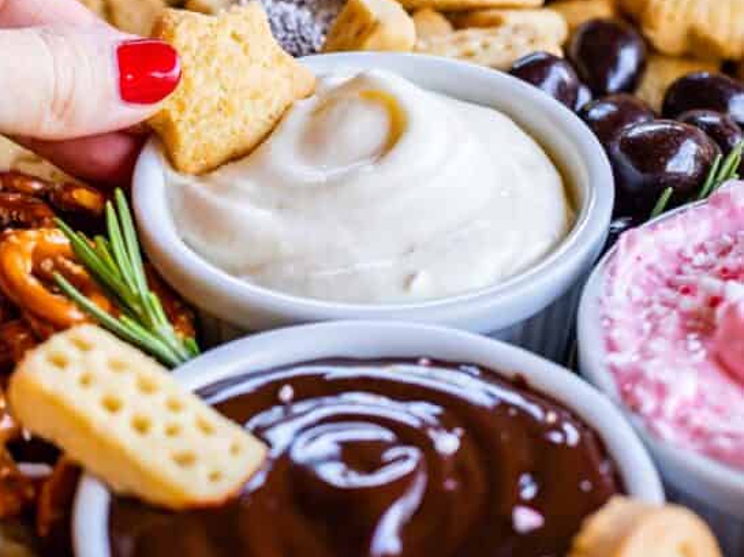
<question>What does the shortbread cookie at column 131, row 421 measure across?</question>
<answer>2.0cm</answer>
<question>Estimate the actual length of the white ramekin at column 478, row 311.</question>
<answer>8.5cm</answer>
